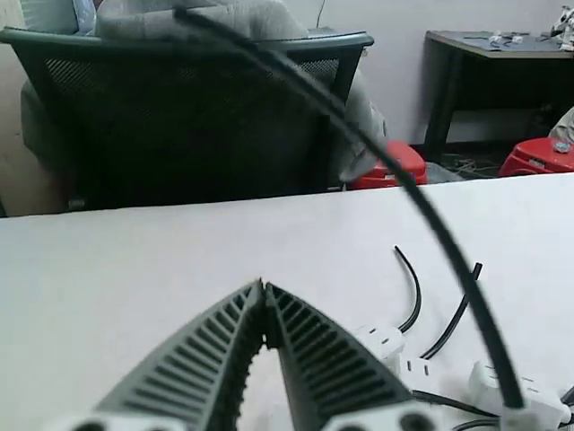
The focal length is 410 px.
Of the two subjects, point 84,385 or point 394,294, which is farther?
point 394,294

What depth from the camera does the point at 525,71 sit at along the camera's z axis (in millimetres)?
2105

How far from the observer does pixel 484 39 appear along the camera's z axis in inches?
77.22

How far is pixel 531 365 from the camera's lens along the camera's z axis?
0.941ft

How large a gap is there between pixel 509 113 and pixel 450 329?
2325 millimetres

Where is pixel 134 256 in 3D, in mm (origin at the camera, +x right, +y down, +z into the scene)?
(-129, 42, 371)

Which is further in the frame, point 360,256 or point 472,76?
point 472,76

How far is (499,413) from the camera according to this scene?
0.253 m

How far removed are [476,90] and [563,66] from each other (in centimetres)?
45.5

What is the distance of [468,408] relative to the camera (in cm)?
25.9

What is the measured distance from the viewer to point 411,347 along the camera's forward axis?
0.978ft

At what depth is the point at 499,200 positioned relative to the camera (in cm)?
46.1

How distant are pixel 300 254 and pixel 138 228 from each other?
16.3cm

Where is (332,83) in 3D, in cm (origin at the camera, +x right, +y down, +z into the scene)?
(7.4, -17.2, 55.2)

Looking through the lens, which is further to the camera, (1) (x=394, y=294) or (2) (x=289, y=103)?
(2) (x=289, y=103)

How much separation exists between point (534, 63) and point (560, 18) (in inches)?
9.67

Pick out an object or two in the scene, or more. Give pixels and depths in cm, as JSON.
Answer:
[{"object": "black chair", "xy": [180, 108], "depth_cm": 54.1}]

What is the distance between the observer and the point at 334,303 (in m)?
0.328
